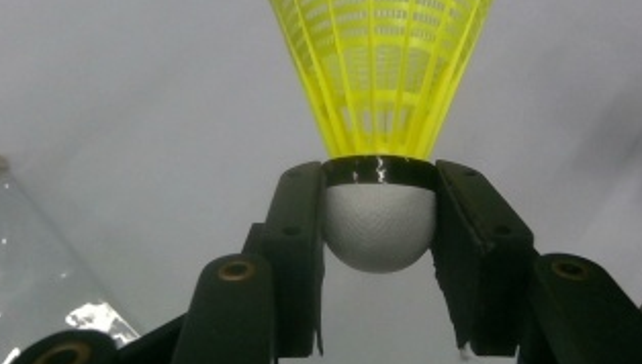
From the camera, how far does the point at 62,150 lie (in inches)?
11.40

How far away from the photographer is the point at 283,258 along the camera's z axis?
76 millimetres

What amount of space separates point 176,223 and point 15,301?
9.6 centimetres

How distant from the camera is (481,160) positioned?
13.50 inches

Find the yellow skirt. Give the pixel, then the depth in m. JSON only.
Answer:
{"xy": [383, 27], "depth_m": 0.093}

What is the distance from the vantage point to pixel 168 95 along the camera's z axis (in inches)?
12.36

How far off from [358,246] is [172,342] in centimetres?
4.0

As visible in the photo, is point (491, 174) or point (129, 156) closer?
point (129, 156)

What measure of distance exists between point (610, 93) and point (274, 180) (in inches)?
12.27

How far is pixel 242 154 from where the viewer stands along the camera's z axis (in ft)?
1.019

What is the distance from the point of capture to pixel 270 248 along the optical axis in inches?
2.98

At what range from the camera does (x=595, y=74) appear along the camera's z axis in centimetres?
38.9

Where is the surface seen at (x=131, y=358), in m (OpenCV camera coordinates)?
(-0.027, 0.025, 0.064)

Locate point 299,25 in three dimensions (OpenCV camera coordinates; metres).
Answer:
(-0.005, -0.035, 0.097)

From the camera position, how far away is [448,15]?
0.307ft

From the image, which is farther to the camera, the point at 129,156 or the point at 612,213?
the point at 612,213

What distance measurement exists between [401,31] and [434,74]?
1.2 centimetres

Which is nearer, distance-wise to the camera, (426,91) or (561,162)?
(426,91)
